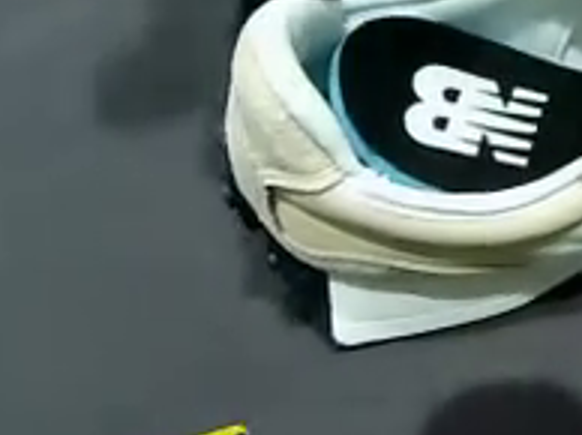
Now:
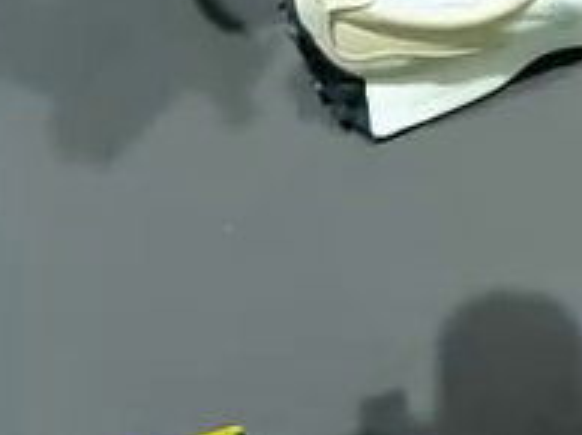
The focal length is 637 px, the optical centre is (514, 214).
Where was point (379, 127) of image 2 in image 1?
[343, 334]
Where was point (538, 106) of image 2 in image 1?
[571, 339]
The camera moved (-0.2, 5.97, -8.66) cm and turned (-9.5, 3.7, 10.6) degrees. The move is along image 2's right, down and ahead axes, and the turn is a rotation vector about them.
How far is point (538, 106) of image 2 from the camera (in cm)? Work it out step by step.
Match in image 1: (571, 339)
Lens distortion: small
Corrected for the turn = (571, 339) rotated by (9.5, -3.7, -10.6) degrees = (541, 224)
Disparity in y = 224 - 106 = 118 px
Pixels from centre = 224 - 214 = 10 px
Depth = (focal length × move down - pixels from centre × move ahead) / disparity = (637 × 5.97 - 10 × (-8.66)) / 118 = (3802.89 - (-86.6)) / 118 = 3889.49 / 118 = 33.0 cm
